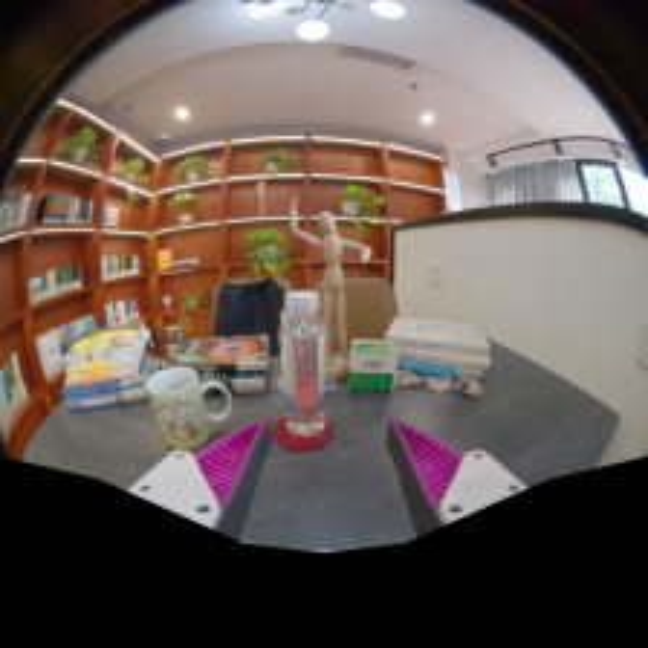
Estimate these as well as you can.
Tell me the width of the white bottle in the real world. Approximately 4.9 cm.
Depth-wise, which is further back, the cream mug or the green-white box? The green-white box.
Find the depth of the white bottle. Approximately 28.7 cm.
